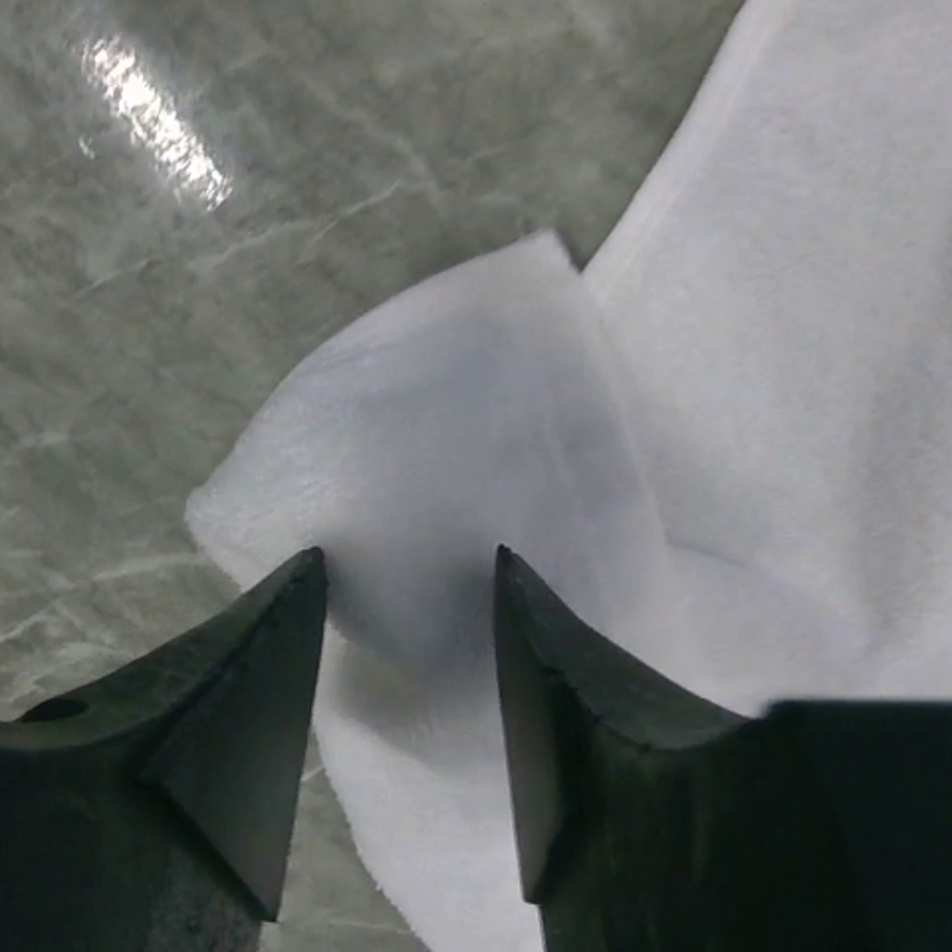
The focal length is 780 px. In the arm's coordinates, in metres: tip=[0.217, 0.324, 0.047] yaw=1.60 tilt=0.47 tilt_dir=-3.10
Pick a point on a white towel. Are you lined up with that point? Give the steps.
White towel: at (804, 338)
Spot straight below the gripper: (409, 544)
Error right in the picture: about 0.083 m
Error up in the picture: about 0.037 m
Picture right, in the arm's axes = (cos(yaw), sin(yaw)) = (cos(1.60), sin(1.60)) = (-0.029, 1.000)
Picture up, in the arm's axes = (-sin(yaw), cos(yaw)) = (-1.000, -0.029)
Move = error right * picture right + error up * picture up = 0.083 * (-0.029, 1.000) + 0.037 * (-1.000, -0.029) = (-0.039, 0.082) m
Goal = tip + move = (0.217, 0.324) + (-0.039, 0.082) = (0.178, 0.406) m
Distance to move = sqrt((-0.039)^2 + 0.082^2) = 0.091 m
Lined up (within 0.02 m)? 0.091 >= 0.02, so no
